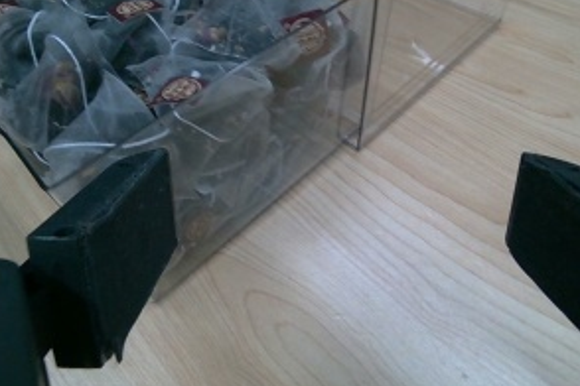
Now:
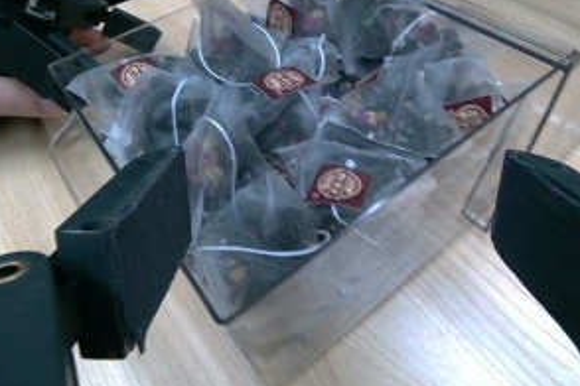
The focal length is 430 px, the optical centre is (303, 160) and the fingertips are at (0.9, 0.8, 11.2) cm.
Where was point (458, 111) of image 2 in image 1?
[294, 24]
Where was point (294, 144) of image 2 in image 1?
[144, 61]
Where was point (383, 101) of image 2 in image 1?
[223, 18]
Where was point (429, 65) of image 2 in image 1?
out of view
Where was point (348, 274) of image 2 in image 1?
[203, 175]
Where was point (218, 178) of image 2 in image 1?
[70, 93]
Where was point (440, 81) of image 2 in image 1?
out of view
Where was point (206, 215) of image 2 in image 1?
[61, 128]
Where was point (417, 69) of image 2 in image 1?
out of view
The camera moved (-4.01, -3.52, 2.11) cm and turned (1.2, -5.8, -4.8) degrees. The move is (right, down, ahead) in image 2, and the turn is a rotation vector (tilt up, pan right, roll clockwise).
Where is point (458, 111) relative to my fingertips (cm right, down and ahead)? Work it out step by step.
Same point in image 1: (294, 24)
Lens distortion: small
With the camera's turn undone = (294, 24) rotated by (-1.2, 5.8, 4.8) degrees = (349, 35)
Disparity in x = 349 − 458 = -109 px
Pixels from centre = 349 − 303 = 46 px
Depth = (focal length × move right − pixels from centre × move ahead) ÷ disparity = (430 × (-4.01) − 46 × 2.11) ÷ (-109) = (-1724.3 − 97.06) ÷ (-109) = -1821.36 ÷ (-109) = 16.7 cm
Right of the camera = (x − centre x) × depth ÷ focal length = (458 − 303) × 16.7 ÷ 430 = 6.0 cm
Down from the camera = (y − centre y) × depth ÷ focal length = (111 − 160) × 16.7 ÷ 430 = -1.9 cm
From the fingertips = (right, down, depth) − fingertips = (6.0, -1.9, 16.7) − (0.9, 0.8, 11.2) = (5.1, -2.7, 5.5) cm
Between the fingers? no
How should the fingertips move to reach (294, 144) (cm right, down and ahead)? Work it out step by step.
Same point in image 1: (144, 61)
Lens distortion: small
With the camera's turn undone = (144, 61) rotated by (-1.2, 5.8, 4.8) degrees = (200, 63)
Disparity in x = 200 − 294 = -94 px
Pixels from centre = 200 − 303 = -103 px
Depth = (focal length × move right − pixels from centre × move ahead) ÷ disparity = (430 × (-4.01) − (-103) × 2.11) ÷ (-94) = (-1724.3 − (-217.33)) ÷ (-94) = -1506.97 ÷ (-94) = 16.0 cm
Right of the camera = (x − centre x) × depth ÷ focal length = (294 − 303) × 16.0 ÷ 430 = -0.3 cm
Down from the camera = (y − centre y) × depth ÷ focal length = (144 − 160) × 16.0 ÷ 430 = -0.6 cm
From the fingertips = (right, down, depth) − fingertips = (-0.3, -0.6, 16.0) − (0.9, 0.8, 11.2) = (-1.2, -1.4, 4.8) cm
Between the fingers? no
